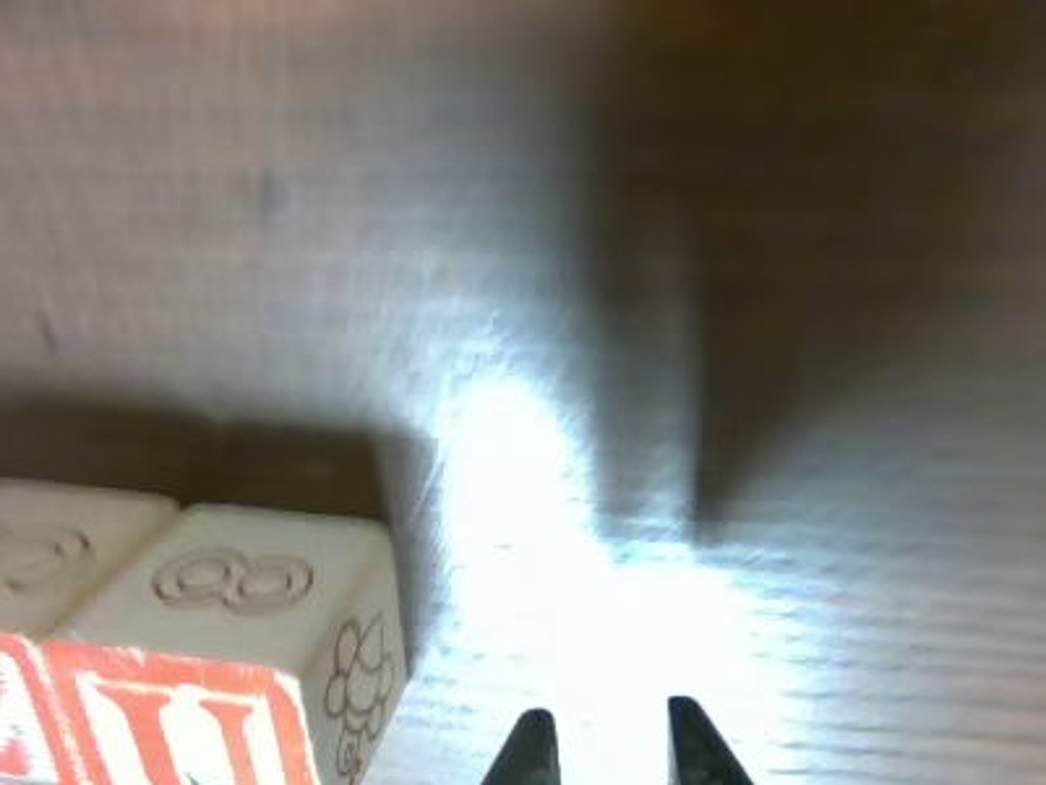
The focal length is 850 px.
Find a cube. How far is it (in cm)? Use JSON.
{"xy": [228, 655], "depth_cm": 8.9}
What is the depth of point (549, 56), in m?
0.085
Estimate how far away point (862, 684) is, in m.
0.115
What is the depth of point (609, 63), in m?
0.084
